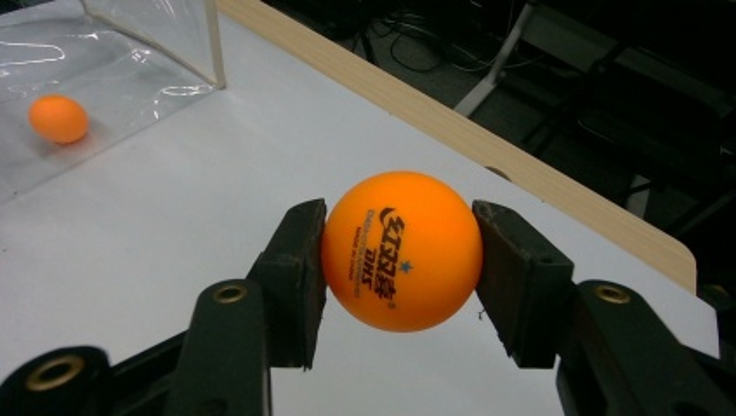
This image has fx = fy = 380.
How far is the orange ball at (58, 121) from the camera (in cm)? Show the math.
Physical span: about 3.9 cm
Edge pixels: (58, 96), (58, 143)
Span in the image = 143 - 96 = 47 px
Depth = focal length * physical span / span in the image = 380 * 3.9 / 47 = 31.5 cm
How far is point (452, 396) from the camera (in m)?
0.280
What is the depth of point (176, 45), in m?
0.432
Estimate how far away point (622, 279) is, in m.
0.379
